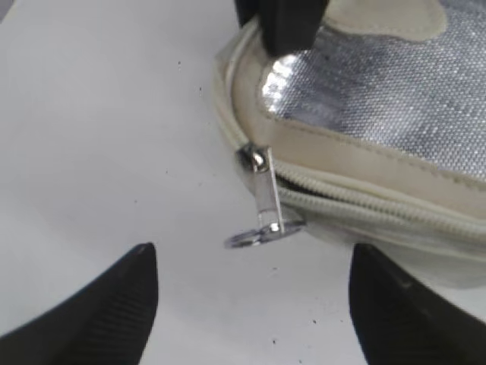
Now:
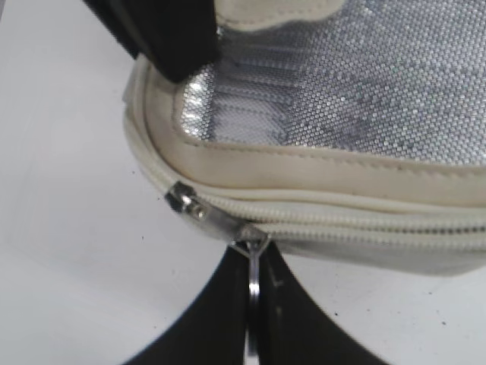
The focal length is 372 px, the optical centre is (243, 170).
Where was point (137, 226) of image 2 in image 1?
[131, 193]
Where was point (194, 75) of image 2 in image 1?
[284, 56]
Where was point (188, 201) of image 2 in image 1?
[260, 162]
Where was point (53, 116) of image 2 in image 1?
[72, 66]
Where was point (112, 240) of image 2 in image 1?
[101, 201]
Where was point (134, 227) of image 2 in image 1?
[128, 194]
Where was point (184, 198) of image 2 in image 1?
[256, 157]
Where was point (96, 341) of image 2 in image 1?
[56, 297]
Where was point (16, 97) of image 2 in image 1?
[36, 37]
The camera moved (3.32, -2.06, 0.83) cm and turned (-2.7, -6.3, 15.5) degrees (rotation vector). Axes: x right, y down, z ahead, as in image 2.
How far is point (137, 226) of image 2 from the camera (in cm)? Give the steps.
In image 1: (131, 193)
Lens distortion: small
Without the rotation = (131, 193) rotated by (2.7, 6.3, -15.5) degrees = (182, 198)
Shift in x = 182 - 137 = 45 px
Pixels from centre = 182 - 243 = -61 px
Depth = (focal length × move right - pixels from centre × move ahead) / shift = (372 × 3.32 - (-61) × 0.83) / 45 = (1235.04 - (-50.63)) / 45 = 1285.67 / 45 = 28.6 cm
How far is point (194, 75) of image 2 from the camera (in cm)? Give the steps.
In image 1: (284, 56)
Lens distortion: small
Without the rotation = (284, 56) rotated by (2.7, 6.3, -15.5) degrees = (291, 22)
Shift in x = 291 - 194 = 97 px
Pixels from centre = 291 - 243 = 48 px
Depth = (focal length × move right - pixels from centre × move ahead) / shift = (372 × 3.32 - 48 × 0.83) / 97 = (1235.04 - 39.84) / 97 = 1195.2 / 97 = 12.3 cm
